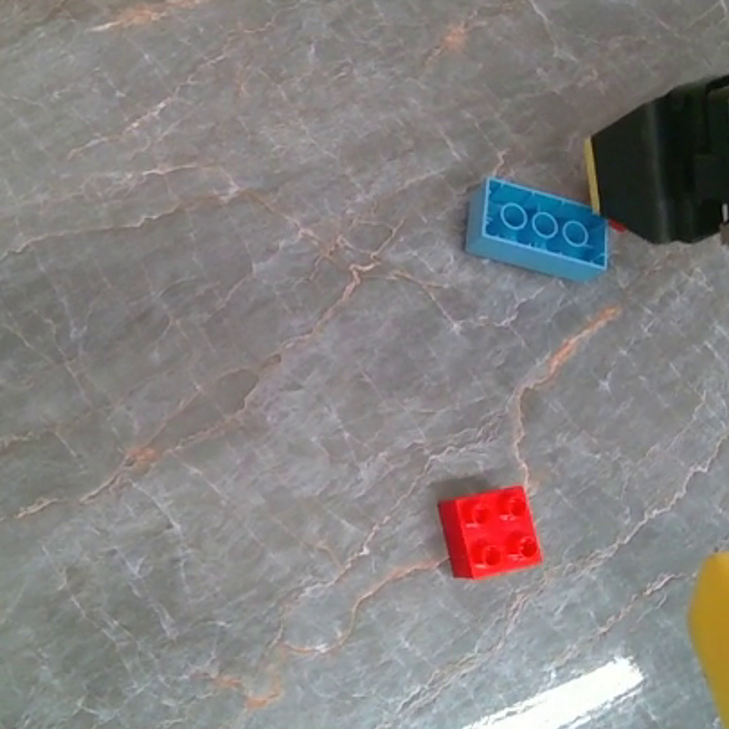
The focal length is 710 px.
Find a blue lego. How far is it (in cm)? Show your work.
Location: (521, 225)
Opposite edges: (471, 213), (608, 250)
Apparent size = √((608 - 471)² + (250 - 213)²) = 142 px
True size ≈ 6.9 cm
Depth = focal length × true size / apparent size = 710 × 6.9 / 142 = 34.5 cm
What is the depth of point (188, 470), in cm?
28.1
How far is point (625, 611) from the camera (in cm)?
30.6
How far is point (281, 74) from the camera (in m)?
0.35
